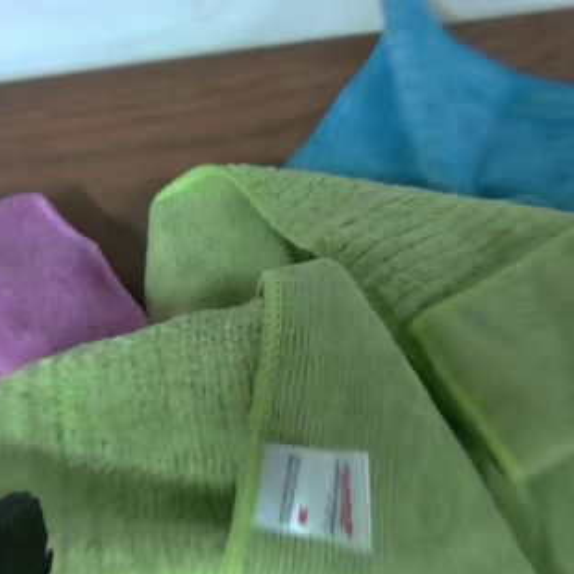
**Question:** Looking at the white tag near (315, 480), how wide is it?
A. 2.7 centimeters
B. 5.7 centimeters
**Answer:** A. 2.7 centimeters

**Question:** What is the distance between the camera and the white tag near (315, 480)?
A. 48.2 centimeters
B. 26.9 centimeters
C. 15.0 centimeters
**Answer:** C. 15.0 centimeters

